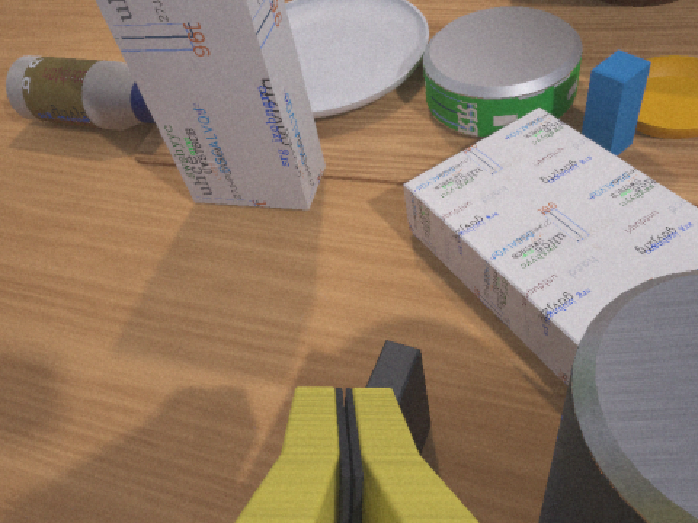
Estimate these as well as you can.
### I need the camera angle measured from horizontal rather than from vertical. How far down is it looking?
50°

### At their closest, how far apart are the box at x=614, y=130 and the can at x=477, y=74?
2.1 centimetres

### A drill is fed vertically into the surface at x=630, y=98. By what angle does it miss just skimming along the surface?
0°

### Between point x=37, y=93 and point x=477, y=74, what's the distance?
28.1 centimetres

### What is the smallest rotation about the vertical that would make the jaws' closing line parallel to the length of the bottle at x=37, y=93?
22°

